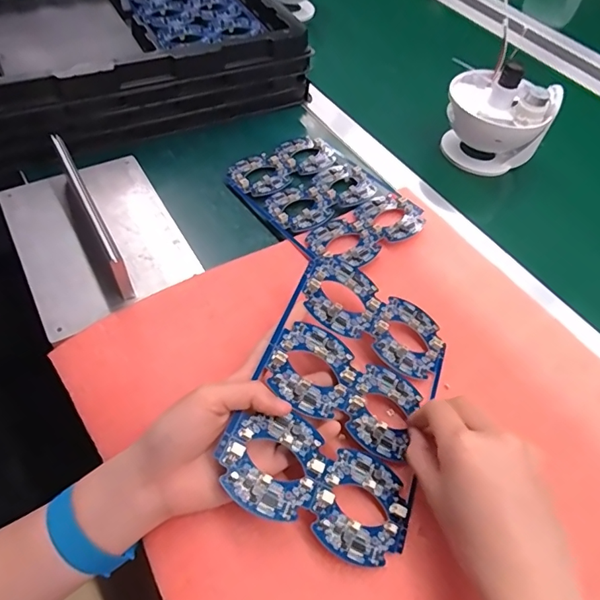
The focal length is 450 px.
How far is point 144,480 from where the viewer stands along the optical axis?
27.9cm

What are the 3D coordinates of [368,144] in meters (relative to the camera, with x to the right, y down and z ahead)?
(0.312, -0.710, 2.072)

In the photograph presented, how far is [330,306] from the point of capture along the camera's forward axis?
1.180ft

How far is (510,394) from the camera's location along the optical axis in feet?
1.231

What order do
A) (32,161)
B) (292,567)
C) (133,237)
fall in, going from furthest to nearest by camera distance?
1. (32,161)
2. (133,237)
3. (292,567)

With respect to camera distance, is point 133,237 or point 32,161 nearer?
point 133,237

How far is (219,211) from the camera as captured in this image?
19.05 inches

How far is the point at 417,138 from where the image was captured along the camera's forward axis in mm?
962

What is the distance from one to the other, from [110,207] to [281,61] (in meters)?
0.274

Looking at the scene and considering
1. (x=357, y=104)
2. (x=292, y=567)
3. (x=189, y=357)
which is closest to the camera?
(x=292, y=567)

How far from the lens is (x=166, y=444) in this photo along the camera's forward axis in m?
0.274

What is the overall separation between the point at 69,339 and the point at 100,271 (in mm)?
68

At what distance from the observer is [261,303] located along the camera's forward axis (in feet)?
1.328

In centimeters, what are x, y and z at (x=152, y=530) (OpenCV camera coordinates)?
(-9.7, 15.1, 29.7)

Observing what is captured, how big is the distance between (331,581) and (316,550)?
0.063 ft

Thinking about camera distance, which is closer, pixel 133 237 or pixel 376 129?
pixel 133 237

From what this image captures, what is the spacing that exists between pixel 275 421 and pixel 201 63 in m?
0.412

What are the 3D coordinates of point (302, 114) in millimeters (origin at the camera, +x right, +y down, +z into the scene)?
(4, -259, 633)

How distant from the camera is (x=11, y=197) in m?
0.452

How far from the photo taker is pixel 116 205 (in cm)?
46.5

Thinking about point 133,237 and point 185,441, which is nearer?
point 185,441

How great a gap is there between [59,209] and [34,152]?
9.7cm

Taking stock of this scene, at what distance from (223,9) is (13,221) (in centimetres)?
39.1
